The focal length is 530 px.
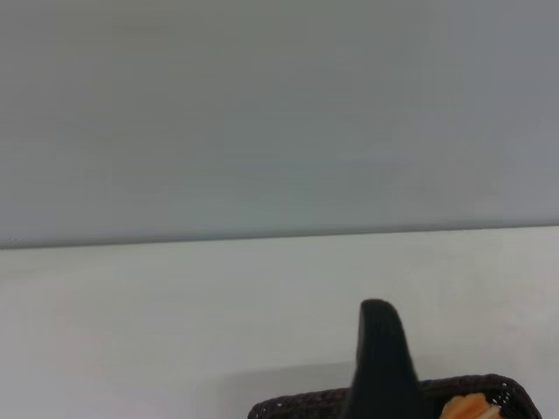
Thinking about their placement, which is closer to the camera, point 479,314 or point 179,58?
point 179,58

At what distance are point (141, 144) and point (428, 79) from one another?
0.329 m

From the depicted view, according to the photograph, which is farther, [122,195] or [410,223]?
[410,223]

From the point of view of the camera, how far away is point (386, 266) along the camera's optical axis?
770 millimetres

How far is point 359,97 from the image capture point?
60.3cm

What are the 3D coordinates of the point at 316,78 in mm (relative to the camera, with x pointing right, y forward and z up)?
(33, 572, 147)

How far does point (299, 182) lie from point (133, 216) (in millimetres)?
220

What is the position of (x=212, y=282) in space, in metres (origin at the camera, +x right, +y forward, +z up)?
(-0.096, 0.707, -0.088)

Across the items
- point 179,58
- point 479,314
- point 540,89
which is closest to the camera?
point 179,58

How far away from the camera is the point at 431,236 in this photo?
82.3 cm

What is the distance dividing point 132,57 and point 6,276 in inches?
13.27

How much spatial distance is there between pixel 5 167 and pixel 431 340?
553 millimetres

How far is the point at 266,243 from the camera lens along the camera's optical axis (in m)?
0.765

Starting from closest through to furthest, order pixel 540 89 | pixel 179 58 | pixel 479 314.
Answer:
pixel 179 58
pixel 540 89
pixel 479 314

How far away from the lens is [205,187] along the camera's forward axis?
67.7 cm

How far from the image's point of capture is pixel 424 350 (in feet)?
2.255

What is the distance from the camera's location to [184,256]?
728mm

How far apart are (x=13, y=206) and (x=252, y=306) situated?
0.315 m

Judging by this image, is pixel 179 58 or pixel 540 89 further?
pixel 540 89

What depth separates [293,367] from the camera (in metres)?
0.646

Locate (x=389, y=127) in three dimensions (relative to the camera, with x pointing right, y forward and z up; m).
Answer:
(0.126, 0.647, 0.108)

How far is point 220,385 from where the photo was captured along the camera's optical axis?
0.618m

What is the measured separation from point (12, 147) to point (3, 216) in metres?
0.118
